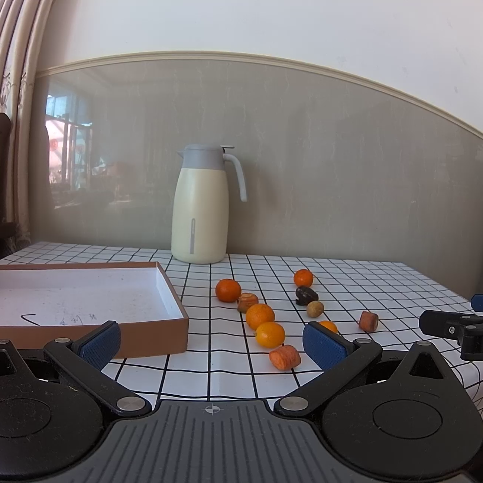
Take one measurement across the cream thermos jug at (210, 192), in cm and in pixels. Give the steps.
Physical size ≈ 27.0 cm
Endpoints: (206, 264), (213, 145)
Size in the image = √((213 - 206)² + (264 - 145)²) = 119 px
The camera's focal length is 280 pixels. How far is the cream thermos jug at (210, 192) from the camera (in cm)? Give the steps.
Distance = focal length · physical size / size in the image = 280 · 27.0 / 119 = 63.5 cm
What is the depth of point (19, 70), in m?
0.563
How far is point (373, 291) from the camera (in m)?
0.524
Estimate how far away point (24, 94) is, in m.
0.594
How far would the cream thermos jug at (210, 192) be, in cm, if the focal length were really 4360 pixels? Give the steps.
Distance = focal length · physical size / size in the image = 4360 · 27.0 / 119 = 989.2 cm
